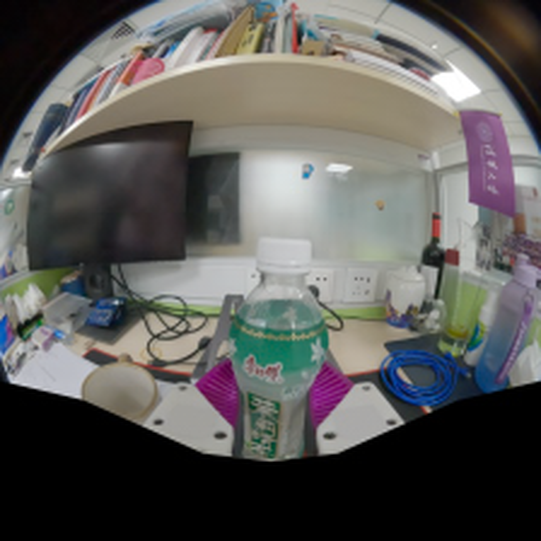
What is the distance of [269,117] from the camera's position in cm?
37.1

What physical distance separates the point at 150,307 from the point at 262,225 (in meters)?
0.351

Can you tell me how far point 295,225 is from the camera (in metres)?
0.485

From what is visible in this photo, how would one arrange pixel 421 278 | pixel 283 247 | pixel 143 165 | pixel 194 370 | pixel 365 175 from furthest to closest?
1. pixel 365 175
2. pixel 421 278
3. pixel 143 165
4. pixel 194 370
5. pixel 283 247

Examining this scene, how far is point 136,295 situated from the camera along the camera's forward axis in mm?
471

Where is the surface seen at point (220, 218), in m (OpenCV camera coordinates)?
(-0.119, -0.121, 0.482)

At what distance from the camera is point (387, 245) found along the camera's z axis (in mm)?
492

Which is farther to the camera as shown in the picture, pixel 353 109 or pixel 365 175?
pixel 365 175

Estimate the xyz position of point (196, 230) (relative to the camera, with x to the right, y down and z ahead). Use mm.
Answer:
(-182, -95, 488)

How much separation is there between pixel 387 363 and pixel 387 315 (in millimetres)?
148

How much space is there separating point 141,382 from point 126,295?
410 mm

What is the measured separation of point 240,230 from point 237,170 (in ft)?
0.480

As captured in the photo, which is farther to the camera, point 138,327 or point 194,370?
point 138,327

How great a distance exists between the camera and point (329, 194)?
46.7 cm

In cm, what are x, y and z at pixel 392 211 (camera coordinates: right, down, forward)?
(31.6, -15.2, 47.1)

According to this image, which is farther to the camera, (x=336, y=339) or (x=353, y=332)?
(x=353, y=332)

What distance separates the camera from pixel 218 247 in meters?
0.497

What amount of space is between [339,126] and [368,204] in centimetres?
20.5

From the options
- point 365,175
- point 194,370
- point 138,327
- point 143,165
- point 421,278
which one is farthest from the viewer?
point 365,175

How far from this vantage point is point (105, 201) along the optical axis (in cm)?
33.6

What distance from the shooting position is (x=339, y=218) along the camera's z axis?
47.9 centimetres

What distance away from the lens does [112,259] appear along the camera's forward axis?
375 millimetres

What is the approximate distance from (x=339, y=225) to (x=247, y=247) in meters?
0.226
